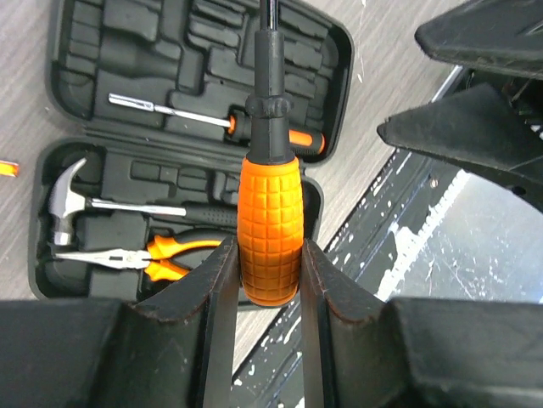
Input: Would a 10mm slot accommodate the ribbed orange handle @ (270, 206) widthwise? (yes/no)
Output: No.
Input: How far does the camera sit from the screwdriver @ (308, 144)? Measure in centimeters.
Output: About 32.3cm.
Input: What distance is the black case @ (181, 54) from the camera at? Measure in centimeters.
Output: About 28.4cm.
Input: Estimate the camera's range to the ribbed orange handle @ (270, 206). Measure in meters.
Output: About 0.118m.
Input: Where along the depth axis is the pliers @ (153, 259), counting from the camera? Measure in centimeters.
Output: About 30.2cm.
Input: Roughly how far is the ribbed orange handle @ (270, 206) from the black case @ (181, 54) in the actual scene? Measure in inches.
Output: About 8.8in.
